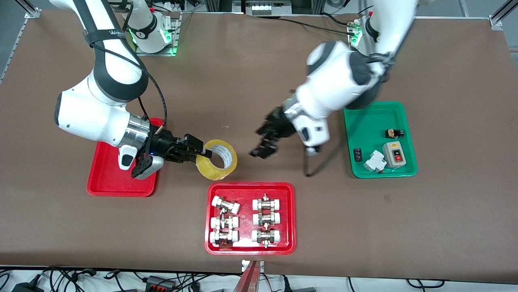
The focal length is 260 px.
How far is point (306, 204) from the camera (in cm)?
104.2
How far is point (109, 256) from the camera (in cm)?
97.7
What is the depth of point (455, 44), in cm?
128.8
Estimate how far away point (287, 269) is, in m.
0.962
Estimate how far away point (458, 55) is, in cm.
125.9
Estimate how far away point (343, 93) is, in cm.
49.6
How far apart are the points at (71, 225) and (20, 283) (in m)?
0.249
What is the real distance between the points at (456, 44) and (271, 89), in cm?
93.9
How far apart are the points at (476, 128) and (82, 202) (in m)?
1.667
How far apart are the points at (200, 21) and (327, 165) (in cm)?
94.7
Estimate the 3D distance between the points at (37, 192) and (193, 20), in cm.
102.7
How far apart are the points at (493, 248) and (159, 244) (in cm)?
125.3
